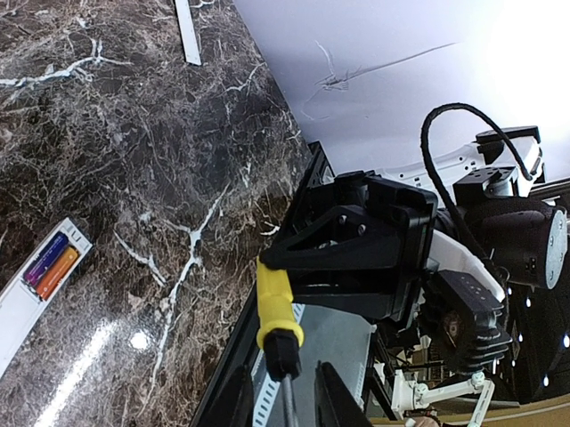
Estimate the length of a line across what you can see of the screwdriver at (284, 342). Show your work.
Real size: about 1.8 cm
Opposite edges: (257, 342), (303, 342)
Size in pixels = 303 - 257 = 46 px
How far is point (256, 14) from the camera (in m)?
0.579
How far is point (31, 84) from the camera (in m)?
0.180
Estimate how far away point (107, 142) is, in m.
0.247
